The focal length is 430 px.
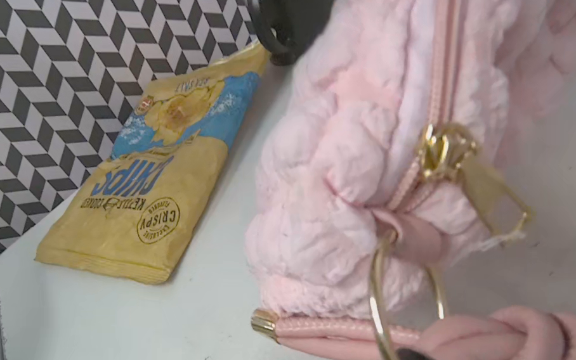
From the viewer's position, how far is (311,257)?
5.38 inches

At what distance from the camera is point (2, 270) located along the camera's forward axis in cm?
42.5

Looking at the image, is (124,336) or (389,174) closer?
(389,174)

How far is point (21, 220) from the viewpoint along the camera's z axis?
1.691 feet

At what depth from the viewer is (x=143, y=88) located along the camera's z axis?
0.571m

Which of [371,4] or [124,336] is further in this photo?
[124,336]

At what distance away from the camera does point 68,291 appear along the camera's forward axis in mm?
357

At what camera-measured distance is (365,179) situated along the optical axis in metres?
0.137

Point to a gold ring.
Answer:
(407, 308)

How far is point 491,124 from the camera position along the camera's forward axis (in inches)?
5.66

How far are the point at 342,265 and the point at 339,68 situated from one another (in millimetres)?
60

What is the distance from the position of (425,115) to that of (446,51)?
1.7 centimetres

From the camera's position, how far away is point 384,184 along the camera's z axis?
0.459ft

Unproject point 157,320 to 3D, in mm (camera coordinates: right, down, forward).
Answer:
(-97, 97, 294)

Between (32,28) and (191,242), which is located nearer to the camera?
(191,242)

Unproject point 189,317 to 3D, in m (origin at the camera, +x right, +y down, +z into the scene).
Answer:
(-0.070, 0.092, 0.286)

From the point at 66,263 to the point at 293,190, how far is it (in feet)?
1.077
